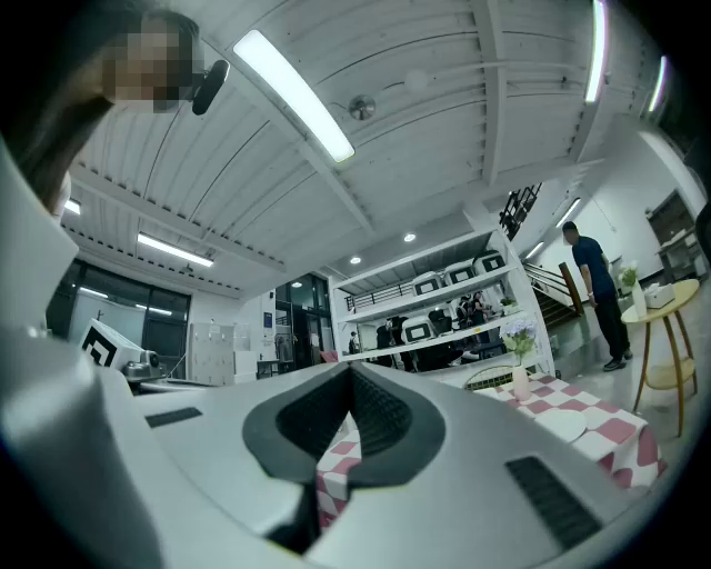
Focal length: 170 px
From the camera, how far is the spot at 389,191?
Roughly 6.9 feet.
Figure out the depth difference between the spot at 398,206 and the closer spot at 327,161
Roughly 2.6 feet.
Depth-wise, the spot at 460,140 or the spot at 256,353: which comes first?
The spot at 460,140.
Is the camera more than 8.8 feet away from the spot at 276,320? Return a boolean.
True
